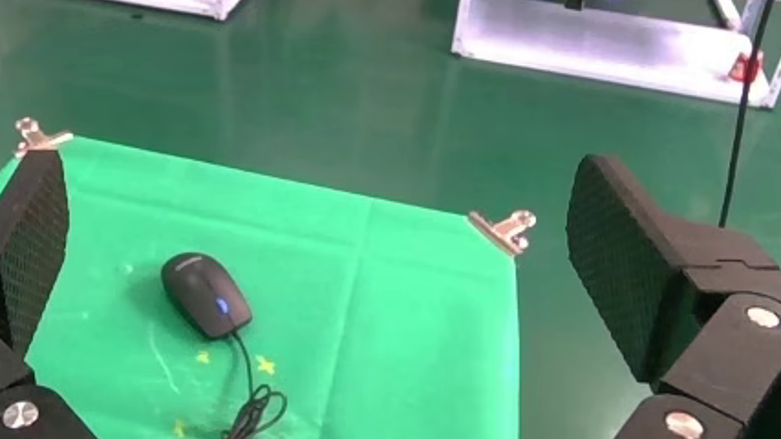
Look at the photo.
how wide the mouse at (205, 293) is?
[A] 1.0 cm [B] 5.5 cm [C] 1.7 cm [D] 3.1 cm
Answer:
[B] 5.5 cm
